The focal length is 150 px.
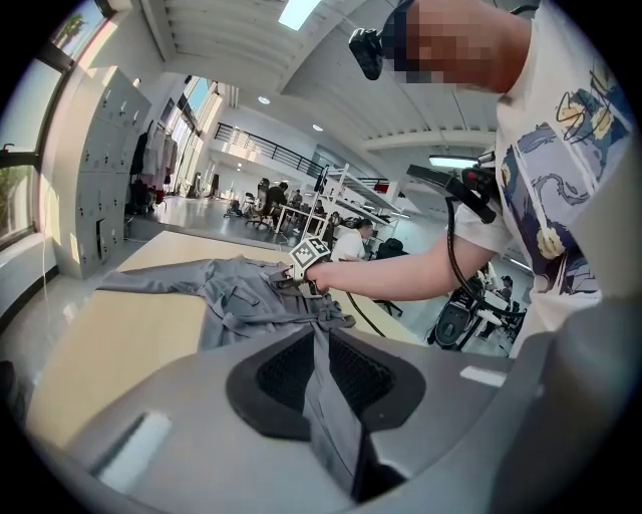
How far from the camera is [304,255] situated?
1.294 feet

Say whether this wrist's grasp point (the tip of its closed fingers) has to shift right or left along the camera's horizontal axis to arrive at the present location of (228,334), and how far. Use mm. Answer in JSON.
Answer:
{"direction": "left", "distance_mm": 203}

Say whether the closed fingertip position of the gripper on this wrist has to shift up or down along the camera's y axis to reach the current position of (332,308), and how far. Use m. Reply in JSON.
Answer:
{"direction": "down", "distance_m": 0.131}

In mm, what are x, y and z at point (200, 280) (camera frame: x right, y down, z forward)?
(-356, 77, 385)

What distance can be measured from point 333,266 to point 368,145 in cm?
323.9

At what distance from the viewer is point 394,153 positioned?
2597 millimetres

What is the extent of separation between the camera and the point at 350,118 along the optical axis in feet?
6.99

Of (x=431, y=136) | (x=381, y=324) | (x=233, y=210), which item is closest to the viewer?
(x=381, y=324)

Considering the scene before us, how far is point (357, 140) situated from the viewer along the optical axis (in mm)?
2551

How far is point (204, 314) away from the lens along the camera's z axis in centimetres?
29.2

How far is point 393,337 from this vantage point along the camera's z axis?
476 mm

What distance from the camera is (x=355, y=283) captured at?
13.99 inches

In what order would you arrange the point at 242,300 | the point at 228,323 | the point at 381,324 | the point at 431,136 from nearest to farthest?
the point at 228,323
the point at 242,300
the point at 381,324
the point at 431,136

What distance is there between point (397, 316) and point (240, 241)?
9.646 ft

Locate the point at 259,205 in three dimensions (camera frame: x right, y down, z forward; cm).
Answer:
(-140.0, -117.0, 334.5)

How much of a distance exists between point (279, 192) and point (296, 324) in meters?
3.59

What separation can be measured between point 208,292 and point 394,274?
1.531 feet

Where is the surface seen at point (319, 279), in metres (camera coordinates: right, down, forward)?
(0.002, 0.066, 0.399)

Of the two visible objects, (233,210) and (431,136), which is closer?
(431,136)

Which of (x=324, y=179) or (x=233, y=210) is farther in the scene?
(x=233, y=210)

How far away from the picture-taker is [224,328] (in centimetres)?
28.4

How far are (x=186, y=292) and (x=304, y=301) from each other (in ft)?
1.18

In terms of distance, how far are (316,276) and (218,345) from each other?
0.28 meters

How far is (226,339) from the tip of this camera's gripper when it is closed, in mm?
280

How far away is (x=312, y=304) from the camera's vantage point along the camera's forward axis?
48.8 cm

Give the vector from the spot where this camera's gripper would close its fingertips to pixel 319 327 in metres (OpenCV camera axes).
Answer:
(-0.006, 0.153, 0.295)
